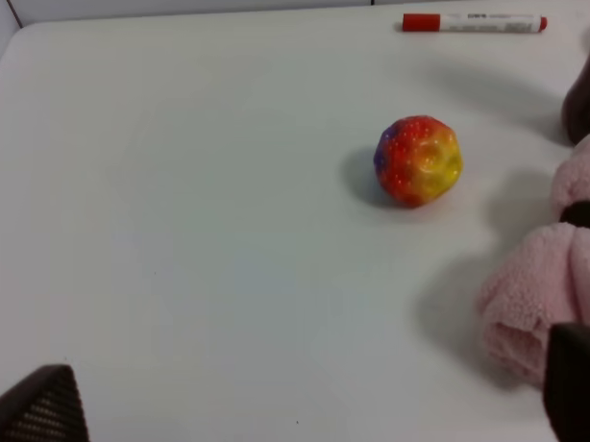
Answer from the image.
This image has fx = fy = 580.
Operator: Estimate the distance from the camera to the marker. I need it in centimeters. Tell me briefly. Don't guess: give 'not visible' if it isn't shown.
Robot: Around 61.0cm.
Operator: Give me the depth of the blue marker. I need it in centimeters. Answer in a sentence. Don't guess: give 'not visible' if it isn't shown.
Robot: not visible
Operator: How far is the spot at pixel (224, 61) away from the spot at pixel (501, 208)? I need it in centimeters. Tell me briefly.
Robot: Roughly 31.9cm in a straight line.
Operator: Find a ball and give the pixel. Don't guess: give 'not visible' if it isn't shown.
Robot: (418, 159)
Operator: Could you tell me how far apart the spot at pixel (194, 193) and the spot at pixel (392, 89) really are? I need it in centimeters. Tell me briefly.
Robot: Approximately 22.0cm.
